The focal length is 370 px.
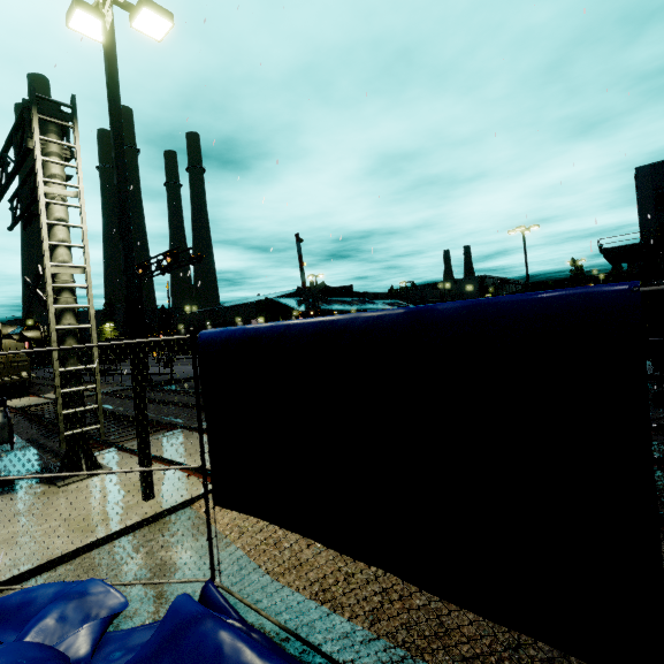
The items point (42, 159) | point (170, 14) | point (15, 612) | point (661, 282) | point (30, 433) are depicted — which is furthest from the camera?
point (30, 433)

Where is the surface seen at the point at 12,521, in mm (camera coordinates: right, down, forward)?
(-5750, 3397, 6652)

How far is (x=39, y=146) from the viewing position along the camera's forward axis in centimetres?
805

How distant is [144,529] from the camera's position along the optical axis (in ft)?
20.5

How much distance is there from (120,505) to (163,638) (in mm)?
4082

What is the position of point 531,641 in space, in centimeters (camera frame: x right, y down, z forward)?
(178, 278, 338)

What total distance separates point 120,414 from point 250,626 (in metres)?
14.5

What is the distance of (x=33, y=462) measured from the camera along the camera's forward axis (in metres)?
11.1

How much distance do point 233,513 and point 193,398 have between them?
14273 mm

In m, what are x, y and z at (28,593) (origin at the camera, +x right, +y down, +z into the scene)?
(-3.67, 3.15, 4.49)

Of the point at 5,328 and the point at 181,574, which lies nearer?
the point at 181,574

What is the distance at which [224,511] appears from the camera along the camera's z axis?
655 centimetres

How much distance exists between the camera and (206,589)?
4.08 metres

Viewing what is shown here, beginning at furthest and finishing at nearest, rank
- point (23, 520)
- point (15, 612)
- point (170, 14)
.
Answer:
point (170, 14), point (23, 520), point (15, 612)

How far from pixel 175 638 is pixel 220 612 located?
1.69 feet

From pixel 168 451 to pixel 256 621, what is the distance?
6967mm

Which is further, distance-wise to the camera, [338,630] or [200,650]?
[338,630]

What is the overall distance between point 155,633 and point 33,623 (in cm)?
138

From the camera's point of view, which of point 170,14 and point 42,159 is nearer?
point 170,14

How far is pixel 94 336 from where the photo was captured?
8.70 meters

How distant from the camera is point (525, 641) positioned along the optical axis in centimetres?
339

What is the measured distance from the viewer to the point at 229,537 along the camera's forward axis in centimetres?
577

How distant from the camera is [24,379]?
26045mm
